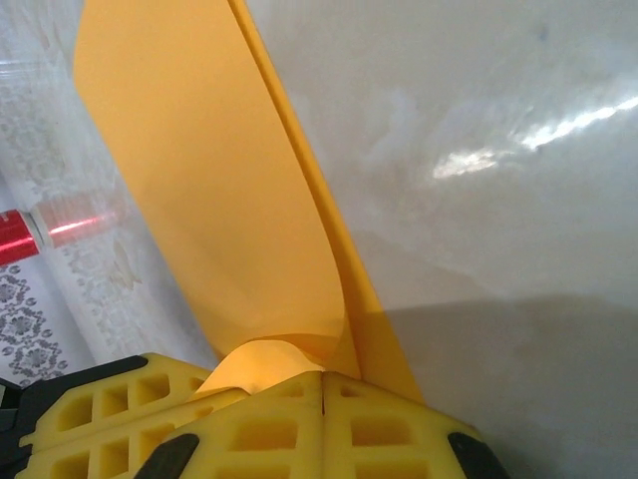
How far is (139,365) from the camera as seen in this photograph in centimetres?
13.5

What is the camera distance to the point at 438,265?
0.058m

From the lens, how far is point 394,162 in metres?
0.057

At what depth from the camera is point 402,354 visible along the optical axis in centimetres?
7.1

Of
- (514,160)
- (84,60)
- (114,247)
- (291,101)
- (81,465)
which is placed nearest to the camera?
(514,160)

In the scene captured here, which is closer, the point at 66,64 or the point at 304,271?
the point at 304,271

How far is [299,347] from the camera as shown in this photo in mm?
97

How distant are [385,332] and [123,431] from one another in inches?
3.39

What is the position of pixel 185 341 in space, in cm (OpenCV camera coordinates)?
(-6.1, 4.5, 17.8)

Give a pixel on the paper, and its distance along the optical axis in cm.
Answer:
(208, 171), 9.5 cm

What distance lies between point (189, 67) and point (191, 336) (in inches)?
4.57

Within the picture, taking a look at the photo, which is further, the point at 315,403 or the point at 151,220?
the point at 151,220

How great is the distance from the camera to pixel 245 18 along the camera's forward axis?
0.068m

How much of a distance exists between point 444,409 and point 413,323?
17 millimetres

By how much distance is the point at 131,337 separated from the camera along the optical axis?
29.0 centimetres

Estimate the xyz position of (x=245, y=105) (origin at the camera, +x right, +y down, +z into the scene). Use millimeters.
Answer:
(-14, -27, 76)

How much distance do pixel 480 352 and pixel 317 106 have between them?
4.6 cm

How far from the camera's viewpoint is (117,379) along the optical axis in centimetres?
13.0
